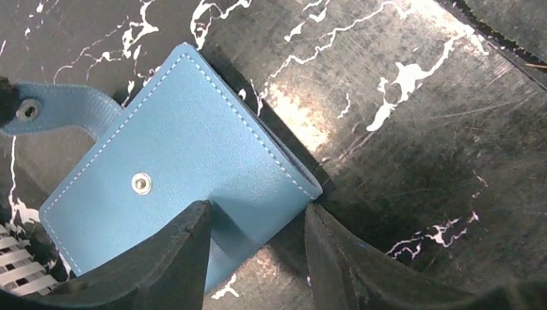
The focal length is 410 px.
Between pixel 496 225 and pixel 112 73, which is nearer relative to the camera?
pixel 496 225

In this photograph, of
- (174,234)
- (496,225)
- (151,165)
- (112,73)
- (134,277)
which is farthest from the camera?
(112,73)

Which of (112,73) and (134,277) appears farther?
(112,73)

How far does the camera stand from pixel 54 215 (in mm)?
168

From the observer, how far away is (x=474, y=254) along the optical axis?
136 mm

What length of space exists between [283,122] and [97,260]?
9.5 centimetres

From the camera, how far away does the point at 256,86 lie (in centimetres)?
15.5

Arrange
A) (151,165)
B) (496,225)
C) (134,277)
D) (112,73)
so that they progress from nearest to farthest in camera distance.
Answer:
(134,277) → (496,225) → (151,165) → (112,73)

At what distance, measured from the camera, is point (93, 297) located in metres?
0.064

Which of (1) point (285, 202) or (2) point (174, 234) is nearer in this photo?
(2) point (174, 234)

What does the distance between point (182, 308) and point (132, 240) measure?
0.073 metres

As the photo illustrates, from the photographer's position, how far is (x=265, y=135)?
5.45 inches

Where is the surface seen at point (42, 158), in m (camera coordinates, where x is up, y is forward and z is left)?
(-0.002, 0.195, 0.113)

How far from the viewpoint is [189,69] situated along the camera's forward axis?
14.5 cm

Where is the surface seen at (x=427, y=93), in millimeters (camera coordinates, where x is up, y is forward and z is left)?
(20, 135, -51)

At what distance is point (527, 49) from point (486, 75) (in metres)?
0.019

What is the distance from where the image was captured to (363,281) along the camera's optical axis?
77 mm

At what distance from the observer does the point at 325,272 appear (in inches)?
4.04

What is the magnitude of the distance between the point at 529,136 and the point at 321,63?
7.0 centimetres

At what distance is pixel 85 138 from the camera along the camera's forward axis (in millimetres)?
185

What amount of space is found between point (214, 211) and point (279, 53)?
0.063 m

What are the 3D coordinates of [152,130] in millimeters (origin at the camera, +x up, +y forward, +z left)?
(9, 152, 45)
